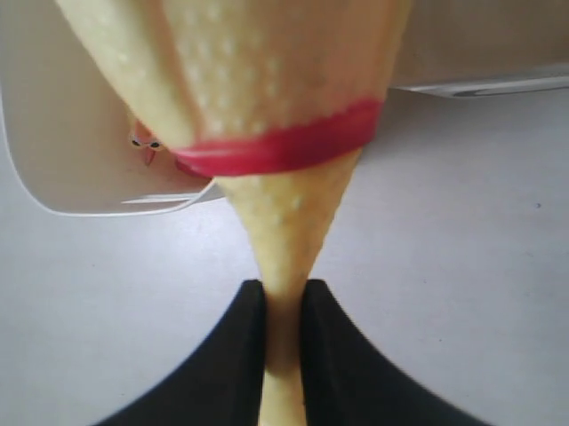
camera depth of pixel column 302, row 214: 90 millimeters
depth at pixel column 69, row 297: 500 millimeters
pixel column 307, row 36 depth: 67 millimeters
